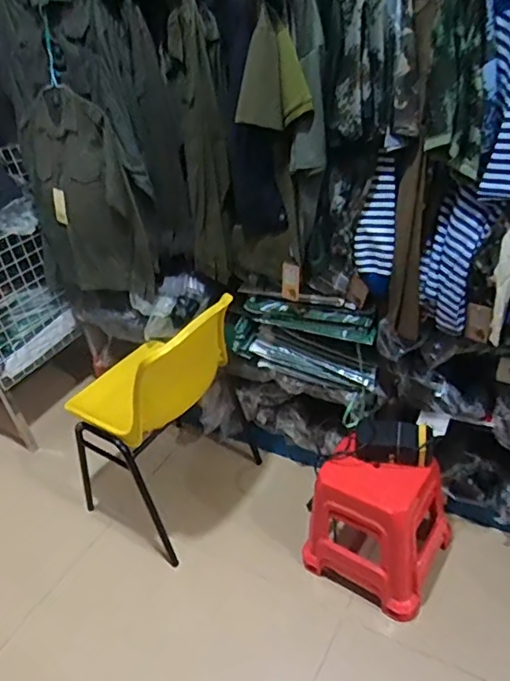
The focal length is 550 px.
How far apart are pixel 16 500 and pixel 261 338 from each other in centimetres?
113.8

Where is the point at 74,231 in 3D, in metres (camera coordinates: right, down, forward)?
(-0.645, -0.389, 1.941)

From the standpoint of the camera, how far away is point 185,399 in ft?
5.344

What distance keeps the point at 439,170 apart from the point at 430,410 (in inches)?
26.55

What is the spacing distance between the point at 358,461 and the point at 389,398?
24.2 centimetres

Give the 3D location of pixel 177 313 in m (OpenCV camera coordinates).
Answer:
(-0.266, -0.093, 1.886)

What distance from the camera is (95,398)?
5.666ft

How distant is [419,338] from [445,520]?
0.644m

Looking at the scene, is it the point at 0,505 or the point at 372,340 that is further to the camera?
the point at 0,505

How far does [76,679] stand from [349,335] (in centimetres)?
115.0

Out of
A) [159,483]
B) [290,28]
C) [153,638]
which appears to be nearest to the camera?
[290,28]

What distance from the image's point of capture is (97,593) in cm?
168.0

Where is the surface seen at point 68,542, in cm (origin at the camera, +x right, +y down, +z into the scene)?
(-60.3, 64.6, 181.0)

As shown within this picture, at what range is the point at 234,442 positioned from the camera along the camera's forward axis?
7.131 ft

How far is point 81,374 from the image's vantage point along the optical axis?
105.93 inches

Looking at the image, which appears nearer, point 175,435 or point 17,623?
point 17,623

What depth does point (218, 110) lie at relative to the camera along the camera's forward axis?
1447 millimetres

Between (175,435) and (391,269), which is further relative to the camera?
(175,435)

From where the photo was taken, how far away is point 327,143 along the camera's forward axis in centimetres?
131.2

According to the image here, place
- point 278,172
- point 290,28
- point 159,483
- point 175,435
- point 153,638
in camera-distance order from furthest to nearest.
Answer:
point 175,435 > point 159,483 > point 153,638 > point 278,172 > point 290,28

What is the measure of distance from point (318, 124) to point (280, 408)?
0.979 m

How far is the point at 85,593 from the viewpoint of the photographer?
1685 mm

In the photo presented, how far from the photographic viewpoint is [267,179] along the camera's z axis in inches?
56.54
